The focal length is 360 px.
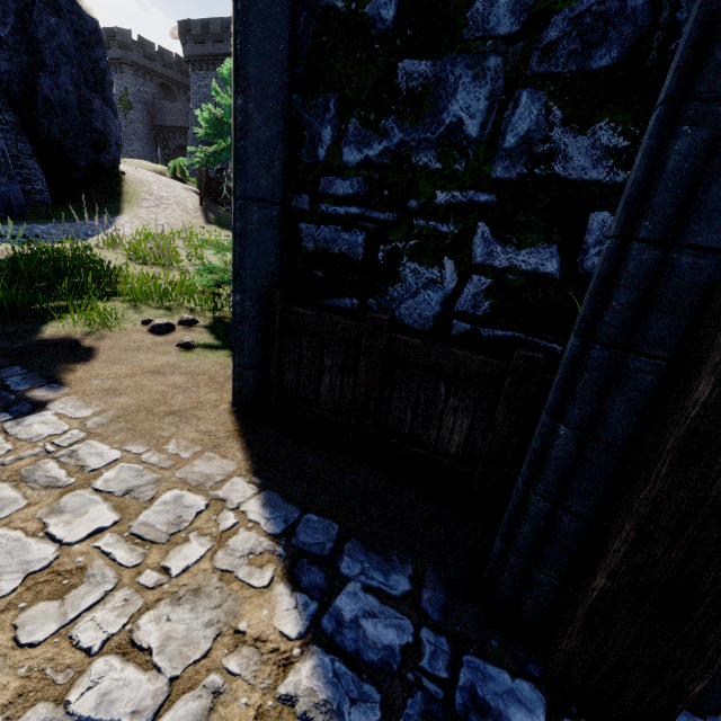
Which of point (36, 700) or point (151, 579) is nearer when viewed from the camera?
point (36, 700)

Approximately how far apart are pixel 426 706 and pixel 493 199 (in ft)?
8.22

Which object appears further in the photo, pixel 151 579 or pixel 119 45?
pixel 119 45

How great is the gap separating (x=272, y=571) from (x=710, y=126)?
2.48 meters

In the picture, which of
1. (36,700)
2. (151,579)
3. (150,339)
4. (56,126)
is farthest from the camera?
(56,126)

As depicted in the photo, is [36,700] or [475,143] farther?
[475,143]

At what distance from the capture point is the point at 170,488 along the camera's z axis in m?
2.33

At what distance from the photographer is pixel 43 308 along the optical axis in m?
5.06

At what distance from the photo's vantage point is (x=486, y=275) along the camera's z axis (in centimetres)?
228

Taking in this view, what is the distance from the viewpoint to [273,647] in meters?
1.58

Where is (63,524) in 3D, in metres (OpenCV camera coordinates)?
(-1.64, 0.91, 1.99)

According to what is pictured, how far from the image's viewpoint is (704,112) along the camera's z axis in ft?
3.41

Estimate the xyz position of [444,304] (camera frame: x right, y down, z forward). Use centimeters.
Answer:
(57, -38, 244)

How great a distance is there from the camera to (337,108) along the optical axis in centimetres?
238

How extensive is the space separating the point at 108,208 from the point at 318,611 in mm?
21127

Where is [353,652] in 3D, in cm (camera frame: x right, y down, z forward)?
(-3, 130, 160)

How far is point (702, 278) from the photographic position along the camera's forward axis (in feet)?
3.67

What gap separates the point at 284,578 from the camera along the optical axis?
1875mm

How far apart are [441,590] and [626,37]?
114 inches

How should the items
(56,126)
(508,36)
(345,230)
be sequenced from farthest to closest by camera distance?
(56,126), (345,230), (508,36)

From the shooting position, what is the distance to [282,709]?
1389mm

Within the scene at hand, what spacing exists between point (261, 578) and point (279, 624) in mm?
255

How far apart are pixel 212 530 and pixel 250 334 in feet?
4.96
